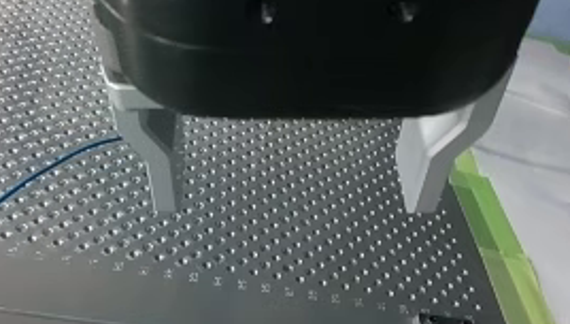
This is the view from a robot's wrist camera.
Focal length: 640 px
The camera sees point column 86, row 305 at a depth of 46.4 cm.
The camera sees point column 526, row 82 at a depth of 100.1 cm.
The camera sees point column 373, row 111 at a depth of 10.0 cm.
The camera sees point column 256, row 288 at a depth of 52.2 cm.
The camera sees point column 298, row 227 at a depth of 59.4 cm.
